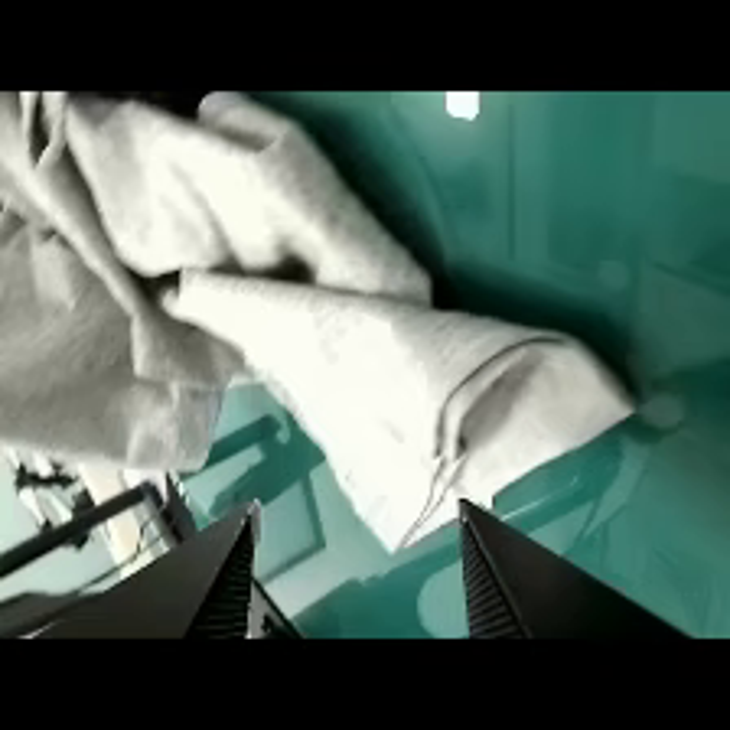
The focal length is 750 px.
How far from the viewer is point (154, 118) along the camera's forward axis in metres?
0.203

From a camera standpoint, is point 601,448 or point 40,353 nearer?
point 601,448

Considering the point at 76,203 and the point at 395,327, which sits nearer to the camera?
the point at 395,327

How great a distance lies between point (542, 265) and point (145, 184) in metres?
0.121

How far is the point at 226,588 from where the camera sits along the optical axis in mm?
140

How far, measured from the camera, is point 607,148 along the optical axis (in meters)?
0.126

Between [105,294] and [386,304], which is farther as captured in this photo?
[105,294]

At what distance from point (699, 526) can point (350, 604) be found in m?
0.244

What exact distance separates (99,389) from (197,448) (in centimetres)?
4.0

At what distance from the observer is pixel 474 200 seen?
0.159m

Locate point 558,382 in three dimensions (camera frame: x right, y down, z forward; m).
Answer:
(0.047, -0.004, 0.146)

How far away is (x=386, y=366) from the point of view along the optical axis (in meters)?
0.172

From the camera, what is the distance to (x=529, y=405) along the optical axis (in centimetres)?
15.6

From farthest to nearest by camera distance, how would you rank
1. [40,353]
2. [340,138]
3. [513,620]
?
[40,353] > [340,138] > [513,620]

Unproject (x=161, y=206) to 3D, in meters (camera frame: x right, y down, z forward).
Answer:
(-0.045, -0.058, 0.217)

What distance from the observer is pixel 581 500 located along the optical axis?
0.175m

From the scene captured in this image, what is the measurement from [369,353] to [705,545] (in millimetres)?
80

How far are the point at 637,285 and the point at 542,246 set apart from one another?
0.072ft

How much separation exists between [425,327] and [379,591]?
199 millimetres

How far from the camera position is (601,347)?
147 millimetres

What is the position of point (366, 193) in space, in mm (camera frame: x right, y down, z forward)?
(13, -54, 190)

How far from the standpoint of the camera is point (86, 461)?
0.838ft

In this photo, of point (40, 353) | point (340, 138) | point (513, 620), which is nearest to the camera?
point (513, 620)
